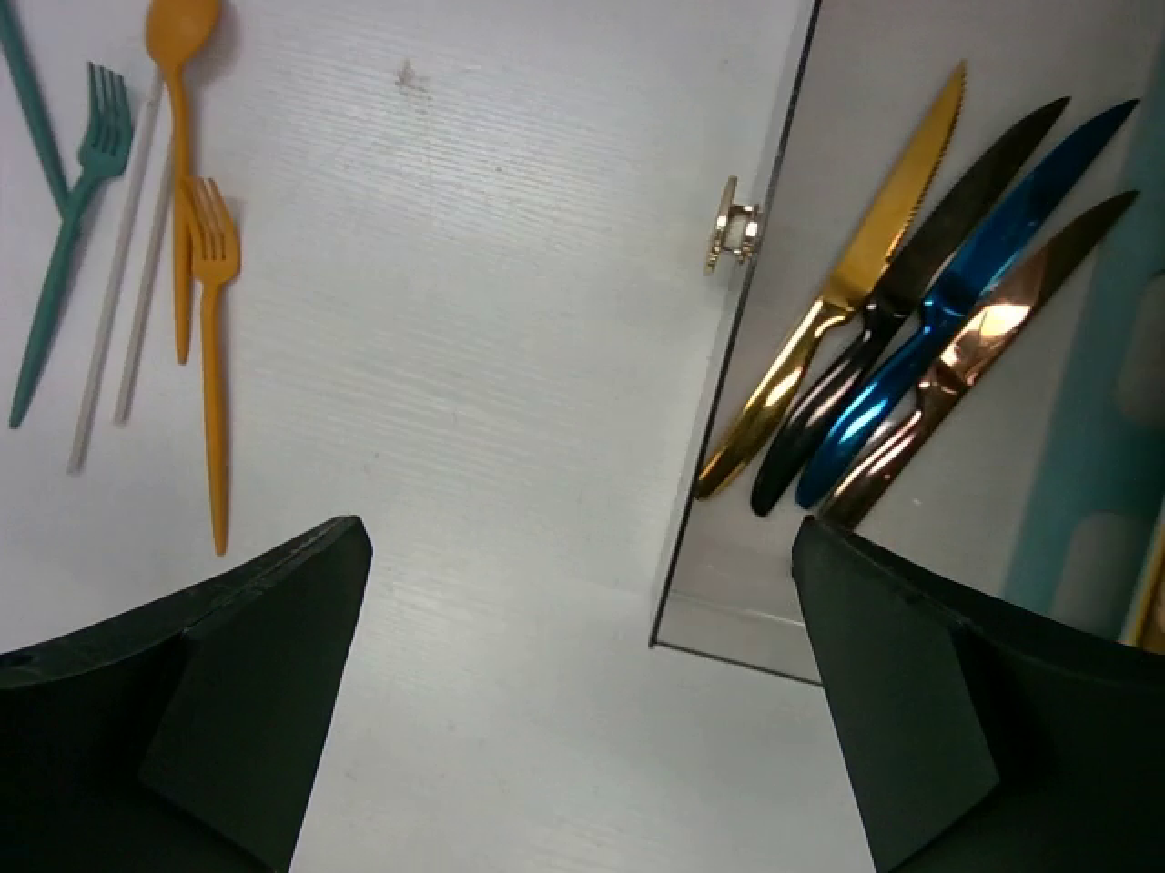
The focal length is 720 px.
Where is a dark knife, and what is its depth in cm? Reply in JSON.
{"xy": [900, 290], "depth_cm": 31.3}
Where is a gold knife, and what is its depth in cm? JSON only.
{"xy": [892, 210], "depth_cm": 31.1}
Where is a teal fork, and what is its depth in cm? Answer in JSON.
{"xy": [102, 155], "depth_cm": 33.4}
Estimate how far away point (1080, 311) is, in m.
0.31
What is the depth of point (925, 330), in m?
0.31
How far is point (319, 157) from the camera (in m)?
0.33
